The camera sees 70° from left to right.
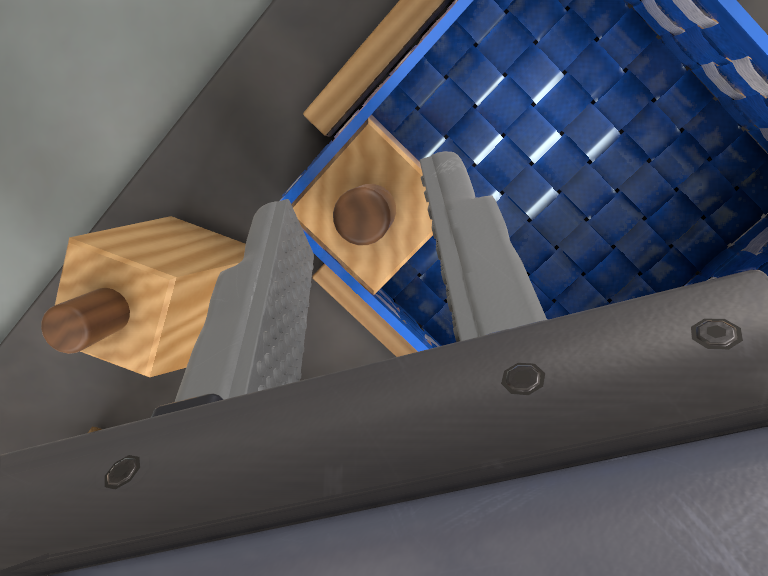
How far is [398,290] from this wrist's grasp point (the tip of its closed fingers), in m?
0.109

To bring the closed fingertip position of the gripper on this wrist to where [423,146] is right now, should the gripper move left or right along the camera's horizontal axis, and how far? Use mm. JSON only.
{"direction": "right", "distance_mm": 23}

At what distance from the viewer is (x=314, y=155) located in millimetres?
253

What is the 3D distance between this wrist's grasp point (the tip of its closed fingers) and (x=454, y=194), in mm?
37

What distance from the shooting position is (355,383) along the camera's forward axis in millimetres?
69

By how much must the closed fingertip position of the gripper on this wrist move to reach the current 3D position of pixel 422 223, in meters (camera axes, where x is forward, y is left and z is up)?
(0.017, -0.018, -0.002)

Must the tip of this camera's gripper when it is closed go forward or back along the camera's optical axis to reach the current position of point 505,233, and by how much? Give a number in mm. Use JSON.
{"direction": "back", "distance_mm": 47}

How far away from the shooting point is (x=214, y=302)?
0.119 meters

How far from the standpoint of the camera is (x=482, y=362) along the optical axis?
6.5 cm

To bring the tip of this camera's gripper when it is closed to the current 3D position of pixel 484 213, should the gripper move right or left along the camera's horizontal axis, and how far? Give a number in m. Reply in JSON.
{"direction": "right", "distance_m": 0.026}

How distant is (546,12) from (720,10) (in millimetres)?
86

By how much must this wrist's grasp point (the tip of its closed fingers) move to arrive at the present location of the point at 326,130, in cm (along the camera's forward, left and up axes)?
(8.4, 1.9, 4.6)

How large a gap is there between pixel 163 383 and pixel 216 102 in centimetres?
14.4

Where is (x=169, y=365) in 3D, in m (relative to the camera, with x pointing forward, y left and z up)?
(0.208, 0.081, -0.029)

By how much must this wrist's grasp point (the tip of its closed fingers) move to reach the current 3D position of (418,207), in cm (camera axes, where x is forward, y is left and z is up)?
(1.6, -1.6, 0.3)

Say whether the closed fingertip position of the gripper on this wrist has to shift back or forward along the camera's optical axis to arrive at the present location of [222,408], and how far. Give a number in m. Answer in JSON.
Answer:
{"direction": "back", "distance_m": 0.082}

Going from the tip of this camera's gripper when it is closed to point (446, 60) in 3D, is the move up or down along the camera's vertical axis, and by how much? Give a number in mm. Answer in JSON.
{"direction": "up", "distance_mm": 75}

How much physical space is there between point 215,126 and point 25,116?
10.2cm

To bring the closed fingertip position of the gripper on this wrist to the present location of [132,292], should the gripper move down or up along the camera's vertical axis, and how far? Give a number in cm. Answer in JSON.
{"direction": "down", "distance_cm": 2.4}

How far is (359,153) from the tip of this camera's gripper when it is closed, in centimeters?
2.4
